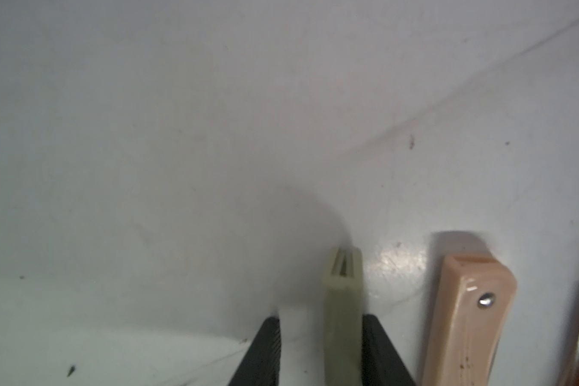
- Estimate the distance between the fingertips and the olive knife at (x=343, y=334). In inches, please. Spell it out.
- One inch
